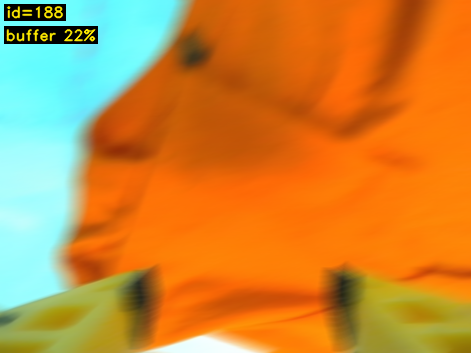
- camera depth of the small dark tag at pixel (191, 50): 16.3 centimetres
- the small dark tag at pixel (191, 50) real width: 1.2 centimetres
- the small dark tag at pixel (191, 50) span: 2.0 centimetres
